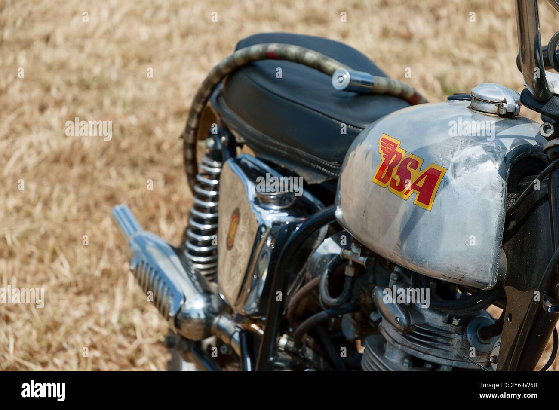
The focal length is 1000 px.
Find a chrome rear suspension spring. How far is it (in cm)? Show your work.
Position in the image: (204, 217)
Opposite edges: (199, 272), (210, 150)
Apparent size = √((210 - 199)² + (272 - 150)²) = 122 px
True size ≈ 24.3 cm
Depth = focal length · true size / apparent size = 1000 · 24.3 / 122 = 199.2 cm
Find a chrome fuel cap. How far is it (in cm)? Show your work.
Position in the image: (495, 100)
Opposite edges: (471, 94), (520, 105)
Apparent size = √((520 - 471)² + (105 - 94)²) = 50 px
True size ≈ 6.7 cm
Depth = focal length · true size / apparent size = 1000 · 6.7 / 50 = 134.0 cm
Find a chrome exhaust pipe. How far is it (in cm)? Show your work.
Position in the image: (173, 285)
Opposite edges: (112, 211), (238, 352)
Apparent size = √((238 - 112)² + (352 - 211)²) = 189 px
True size ≈ 35.0 cm
Depth = focal length · true size / apparent size = 1000 · 35.0 / 189 = 185.2 cm
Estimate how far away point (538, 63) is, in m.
1.249
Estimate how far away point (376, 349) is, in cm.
149.1
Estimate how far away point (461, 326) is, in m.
1.400
